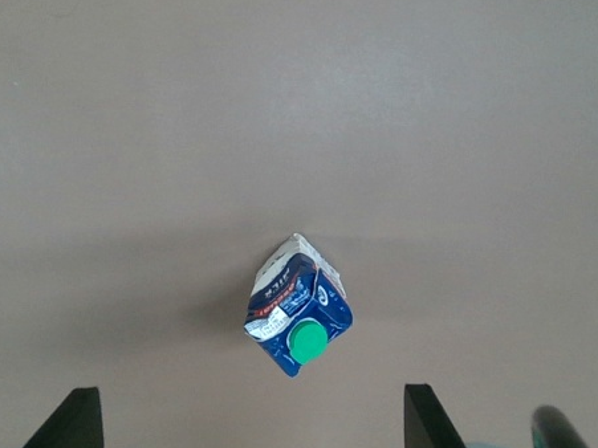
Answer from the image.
Q1. What is the Euclidean distance from the gripper fingertips to the milk seen at x=302, y=322? No need to be exact. Write numbers in words.
A1. Ten inches.

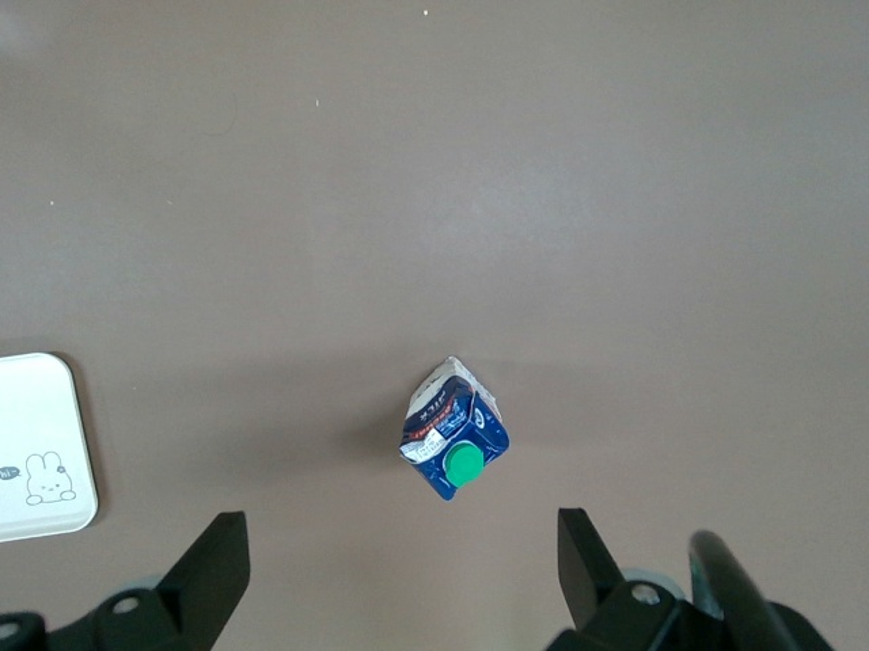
Q2. What is the Euclidean distance from the gripper fingertips to the milk seen at x=454, y=445? No need to be exact. Write numbers in words.
A2. Eleven inches.

